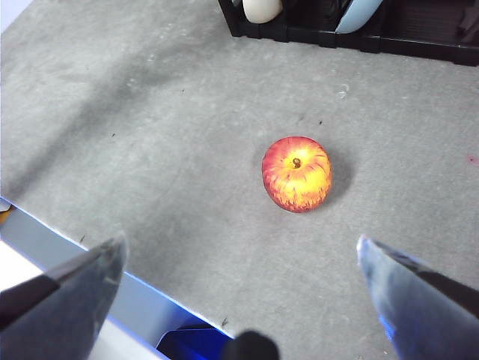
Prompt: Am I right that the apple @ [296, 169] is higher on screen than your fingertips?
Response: Yes.

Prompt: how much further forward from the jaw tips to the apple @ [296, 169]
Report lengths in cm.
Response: Still 18.6 cm.

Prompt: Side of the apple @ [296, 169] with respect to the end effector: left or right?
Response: It's right for the apple @ [296, 169].

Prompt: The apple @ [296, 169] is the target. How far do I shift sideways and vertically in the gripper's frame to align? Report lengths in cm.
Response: Go 4.9 cm to the right and 3.4 cm down.

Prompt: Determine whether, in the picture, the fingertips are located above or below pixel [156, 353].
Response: The fingertips appear above pixel [156, 353] in the picture.

